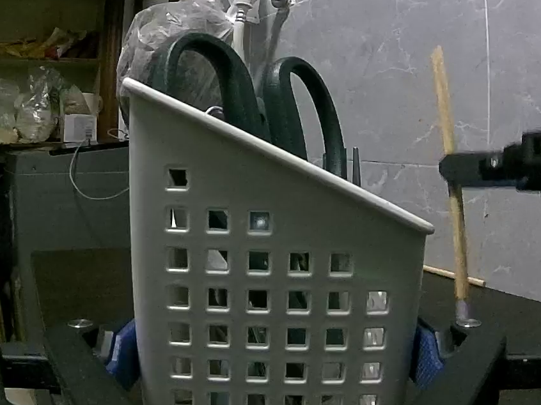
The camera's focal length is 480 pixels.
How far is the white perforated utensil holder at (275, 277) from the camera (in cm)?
11.6
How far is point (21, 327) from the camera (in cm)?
134.2
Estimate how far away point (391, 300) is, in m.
0.114
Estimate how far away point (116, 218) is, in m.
1.241
